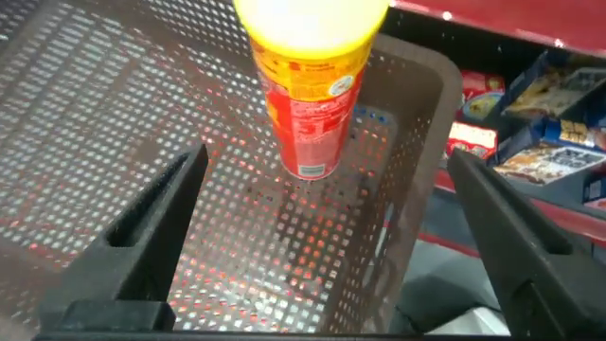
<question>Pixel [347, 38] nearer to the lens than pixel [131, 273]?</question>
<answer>no</answer>
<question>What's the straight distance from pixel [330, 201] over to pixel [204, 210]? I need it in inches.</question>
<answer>5.3 in</answer>
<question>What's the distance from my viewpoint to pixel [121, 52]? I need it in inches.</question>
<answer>14.3 in</answer>
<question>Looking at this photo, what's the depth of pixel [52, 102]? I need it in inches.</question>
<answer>13.9 in</answer>
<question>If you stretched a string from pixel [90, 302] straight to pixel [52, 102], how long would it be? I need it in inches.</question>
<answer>15.3 in</answer>
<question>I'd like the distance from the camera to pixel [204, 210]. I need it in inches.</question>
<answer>12.9 in</answer>
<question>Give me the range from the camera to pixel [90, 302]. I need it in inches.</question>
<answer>2.6 in</answer>
